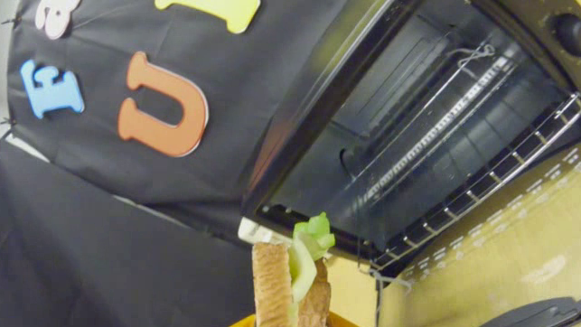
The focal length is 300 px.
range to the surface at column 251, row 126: 73cm
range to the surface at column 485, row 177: 20cm
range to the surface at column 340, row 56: 16cm
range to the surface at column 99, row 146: 93cm
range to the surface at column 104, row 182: 101cm
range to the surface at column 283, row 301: 10cm
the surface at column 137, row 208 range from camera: 94cm
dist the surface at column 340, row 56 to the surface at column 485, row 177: 15cm
